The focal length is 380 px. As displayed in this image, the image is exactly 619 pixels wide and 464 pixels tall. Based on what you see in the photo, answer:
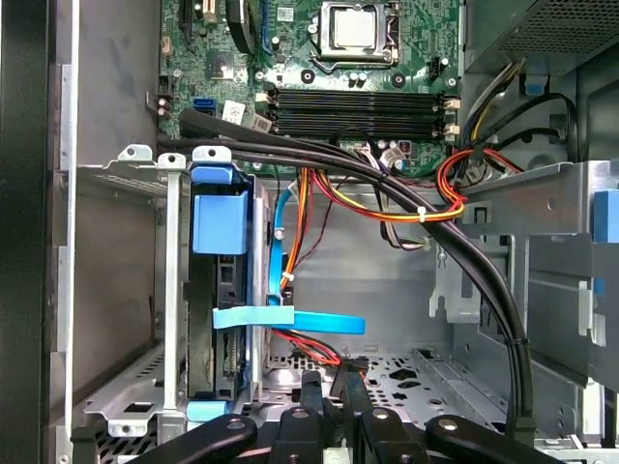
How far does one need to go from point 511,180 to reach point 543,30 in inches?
4.66

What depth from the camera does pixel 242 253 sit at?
0.564 ft

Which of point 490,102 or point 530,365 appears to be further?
point 490,102

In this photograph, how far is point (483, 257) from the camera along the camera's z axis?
0.701 feet

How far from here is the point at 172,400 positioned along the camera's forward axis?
172 mm

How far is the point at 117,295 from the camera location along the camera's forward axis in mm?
246

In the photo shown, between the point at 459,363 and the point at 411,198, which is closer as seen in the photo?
the point at 411,198

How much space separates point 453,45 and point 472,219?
14.9 centimetres

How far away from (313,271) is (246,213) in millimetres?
160

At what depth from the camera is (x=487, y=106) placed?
30.6 centimetres

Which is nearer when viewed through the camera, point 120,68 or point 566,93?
point 120,68

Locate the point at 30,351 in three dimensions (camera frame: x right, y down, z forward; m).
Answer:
(-0.112, 0.046, 0.152)

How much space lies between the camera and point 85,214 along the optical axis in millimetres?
209

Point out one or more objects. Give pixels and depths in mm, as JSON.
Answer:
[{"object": "grey metal drive cage", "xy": [126, 167], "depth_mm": 179}]

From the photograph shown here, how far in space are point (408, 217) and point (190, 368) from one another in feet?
0.475

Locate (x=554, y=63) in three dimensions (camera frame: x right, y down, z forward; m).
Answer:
(0.196, -0.139, 0.303)

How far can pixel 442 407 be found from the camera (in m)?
0.226

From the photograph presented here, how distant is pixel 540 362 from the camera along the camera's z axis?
0.196 m
